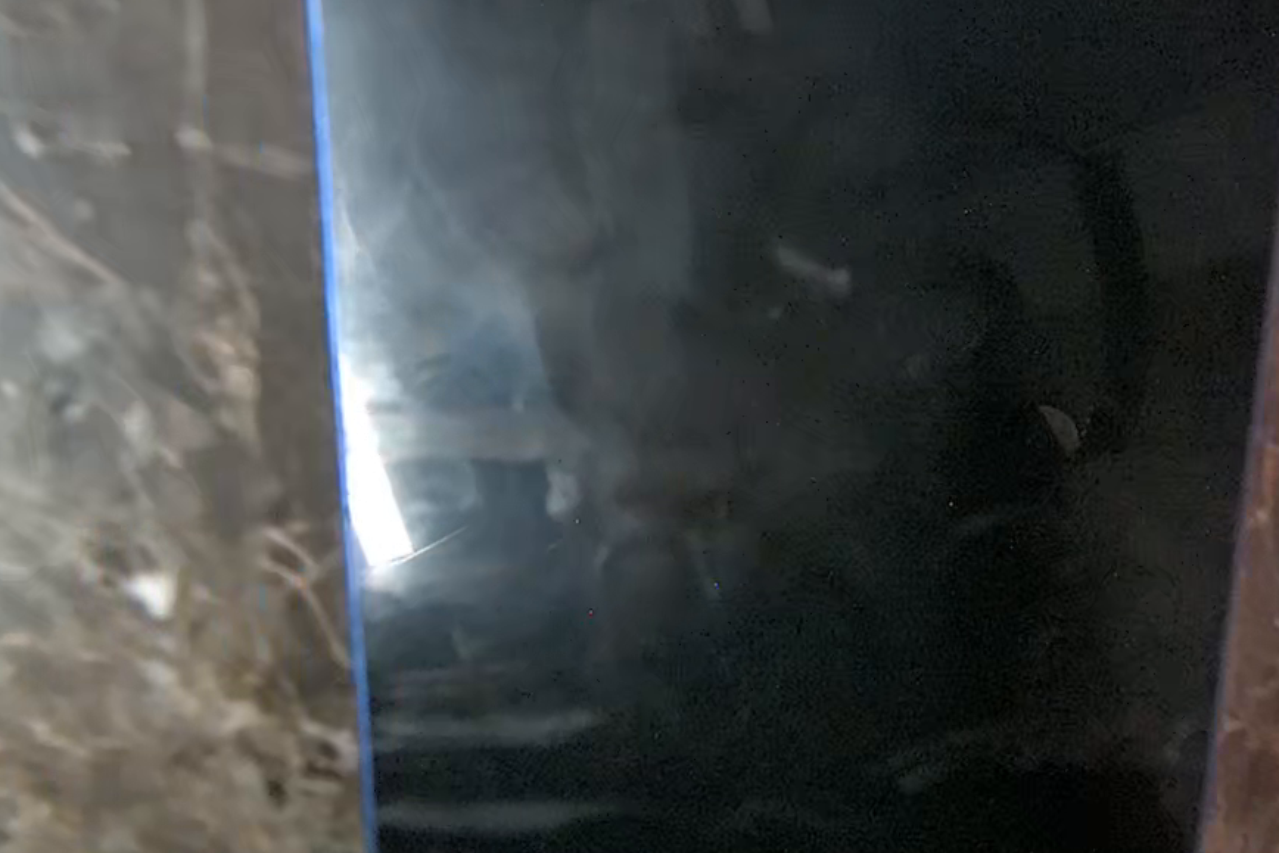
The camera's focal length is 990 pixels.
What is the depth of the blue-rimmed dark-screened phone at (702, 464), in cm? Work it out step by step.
Actual size ~ 6.8 cm
Edges: (341, 464), (1244, 464)
Size in pixels = 1244 - 341 = 903 px
Depth = focal length * actual size / size in pixels = 990 * 6.8 / 903 = 7.5 cm
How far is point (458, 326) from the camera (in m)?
0.07
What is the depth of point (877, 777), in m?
0.08
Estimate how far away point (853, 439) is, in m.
0.07
